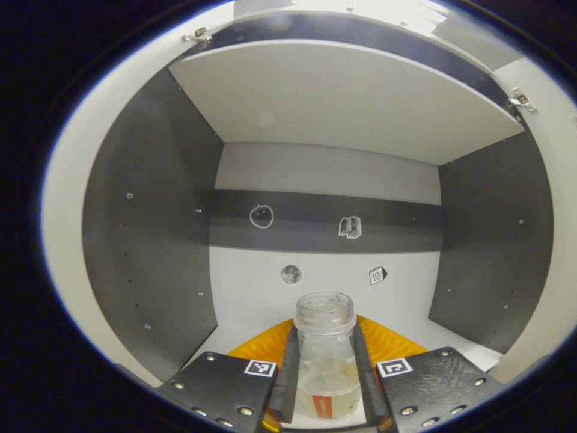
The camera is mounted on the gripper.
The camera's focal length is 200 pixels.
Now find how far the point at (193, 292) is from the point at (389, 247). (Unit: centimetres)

Around 38.2 cm

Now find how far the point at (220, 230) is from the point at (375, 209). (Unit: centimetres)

Around 30.5 cm

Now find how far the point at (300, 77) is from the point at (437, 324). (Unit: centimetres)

Around 60.5 cm

